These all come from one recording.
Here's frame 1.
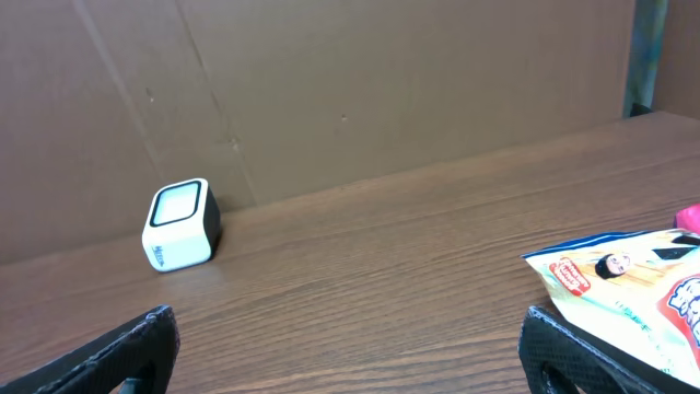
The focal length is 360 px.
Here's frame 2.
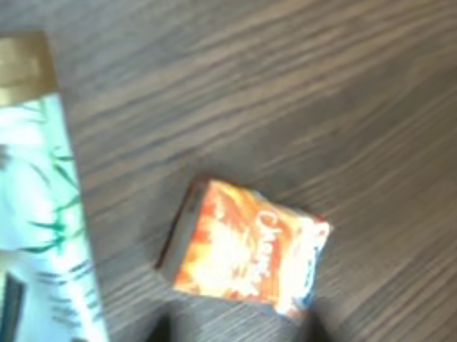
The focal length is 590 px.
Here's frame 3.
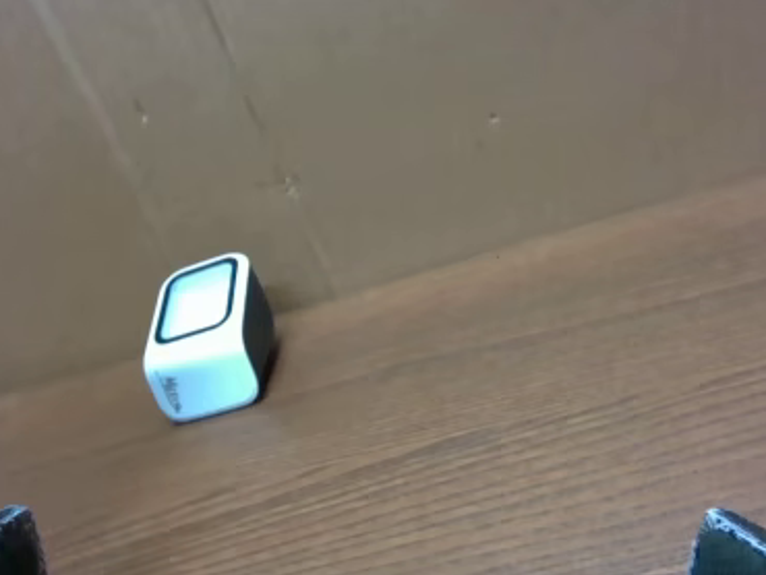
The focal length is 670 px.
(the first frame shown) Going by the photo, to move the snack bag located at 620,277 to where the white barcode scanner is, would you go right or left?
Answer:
left
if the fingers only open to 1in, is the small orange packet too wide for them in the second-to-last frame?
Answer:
yes
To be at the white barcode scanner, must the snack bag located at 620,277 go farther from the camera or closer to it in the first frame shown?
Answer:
farther
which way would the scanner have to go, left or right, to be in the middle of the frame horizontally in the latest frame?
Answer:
right
